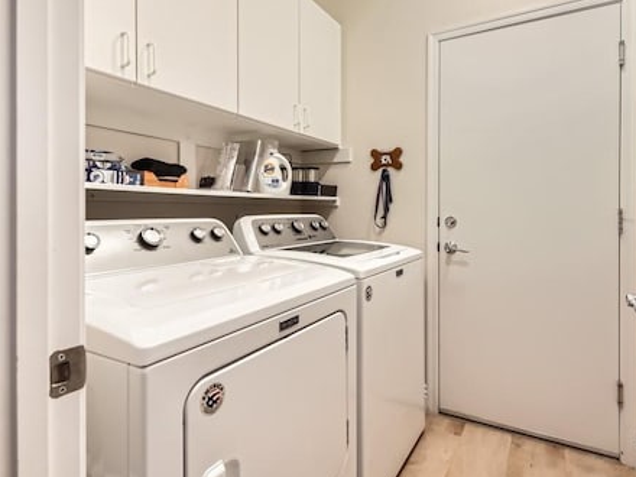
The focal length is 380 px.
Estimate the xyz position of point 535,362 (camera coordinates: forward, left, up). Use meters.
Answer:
(1.87, -1.13, -0.64)

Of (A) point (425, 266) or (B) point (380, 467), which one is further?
(A) point (425, 266)

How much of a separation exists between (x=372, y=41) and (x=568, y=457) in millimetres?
2505

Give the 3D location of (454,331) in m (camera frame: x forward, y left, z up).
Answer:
(2.09, -0.79, -0.52)

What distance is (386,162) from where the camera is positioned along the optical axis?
2228 millimetres

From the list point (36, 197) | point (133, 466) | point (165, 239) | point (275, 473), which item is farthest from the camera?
point (165, 239)

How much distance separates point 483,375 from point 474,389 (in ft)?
0.33

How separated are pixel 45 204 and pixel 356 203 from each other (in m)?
2.00

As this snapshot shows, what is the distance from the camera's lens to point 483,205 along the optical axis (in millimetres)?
1956

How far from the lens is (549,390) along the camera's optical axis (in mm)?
1841

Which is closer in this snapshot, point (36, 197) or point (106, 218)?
point (36, 197)

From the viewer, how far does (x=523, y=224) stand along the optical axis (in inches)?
72.7

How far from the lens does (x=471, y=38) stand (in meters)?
1.93

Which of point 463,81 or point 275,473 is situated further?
point 463,81

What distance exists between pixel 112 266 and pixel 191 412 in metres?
0.68

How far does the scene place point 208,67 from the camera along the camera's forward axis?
57.8 inches

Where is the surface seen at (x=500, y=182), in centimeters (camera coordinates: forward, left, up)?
(189, -99, 30)

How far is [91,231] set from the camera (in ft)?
4.14

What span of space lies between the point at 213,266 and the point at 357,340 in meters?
0.58

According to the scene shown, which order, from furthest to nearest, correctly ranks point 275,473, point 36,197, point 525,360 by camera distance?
1. point 525,360
2. point 275,473
3. point 36,197

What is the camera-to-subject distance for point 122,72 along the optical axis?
1.21 metres

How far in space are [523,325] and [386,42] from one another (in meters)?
1.82

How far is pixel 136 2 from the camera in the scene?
4.04 ft
